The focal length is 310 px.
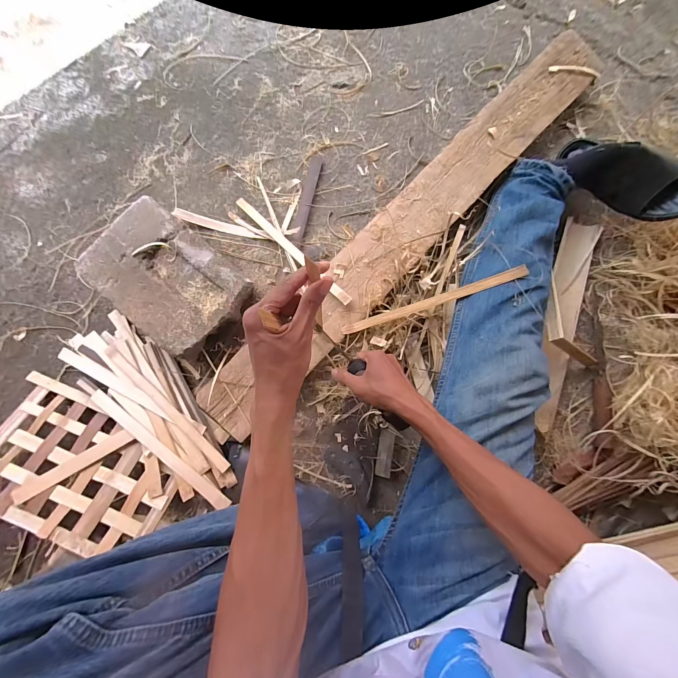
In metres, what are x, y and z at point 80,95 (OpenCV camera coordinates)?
(-0.609, -0.574, 0.742)

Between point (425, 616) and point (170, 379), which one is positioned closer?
point (425, 616)

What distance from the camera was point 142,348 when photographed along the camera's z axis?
0.65 meters

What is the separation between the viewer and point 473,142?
2.118 feet

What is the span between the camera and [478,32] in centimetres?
73.4

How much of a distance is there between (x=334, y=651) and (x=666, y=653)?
0.28 meters

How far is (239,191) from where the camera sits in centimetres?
71.0

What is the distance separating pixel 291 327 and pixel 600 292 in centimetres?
68.2

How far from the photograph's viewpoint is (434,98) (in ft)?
2.38

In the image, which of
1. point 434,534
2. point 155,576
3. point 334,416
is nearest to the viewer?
point 155,576

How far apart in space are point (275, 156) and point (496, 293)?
56.7 cm

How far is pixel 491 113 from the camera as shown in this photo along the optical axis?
2.133 feet

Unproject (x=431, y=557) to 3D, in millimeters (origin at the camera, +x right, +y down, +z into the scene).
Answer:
(114, 269, 387)

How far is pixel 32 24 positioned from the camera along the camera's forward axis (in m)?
0.77

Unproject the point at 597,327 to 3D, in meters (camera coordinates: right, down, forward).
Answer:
(0.518, -0.022, 0.630)

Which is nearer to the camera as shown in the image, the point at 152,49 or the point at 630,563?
the point at 630,563

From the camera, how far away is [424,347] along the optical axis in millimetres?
618

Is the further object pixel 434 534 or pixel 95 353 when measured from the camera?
pixel 95 353

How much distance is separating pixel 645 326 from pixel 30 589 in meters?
0.94

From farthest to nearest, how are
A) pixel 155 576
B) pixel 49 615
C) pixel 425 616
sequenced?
pixel 425 616
pixel 155 576
pixel 49 615

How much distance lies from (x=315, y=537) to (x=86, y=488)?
17.46 inches

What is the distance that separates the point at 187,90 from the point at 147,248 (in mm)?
450

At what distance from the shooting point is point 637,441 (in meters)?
0.53
